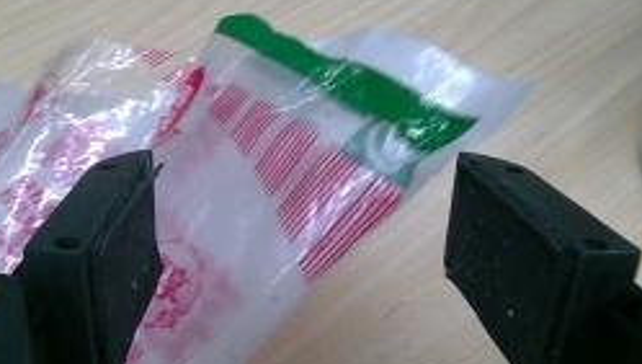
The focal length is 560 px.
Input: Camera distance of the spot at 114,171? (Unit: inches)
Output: Approximately 3.7 in.
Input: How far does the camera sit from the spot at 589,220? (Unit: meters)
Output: Approximately 0.084 m.
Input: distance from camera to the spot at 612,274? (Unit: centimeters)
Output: Approximately 7.7 cm.
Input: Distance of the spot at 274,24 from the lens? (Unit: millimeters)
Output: Approximately 265 mm.
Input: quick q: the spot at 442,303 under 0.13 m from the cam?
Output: No.
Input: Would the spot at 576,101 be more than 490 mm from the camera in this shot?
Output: No.
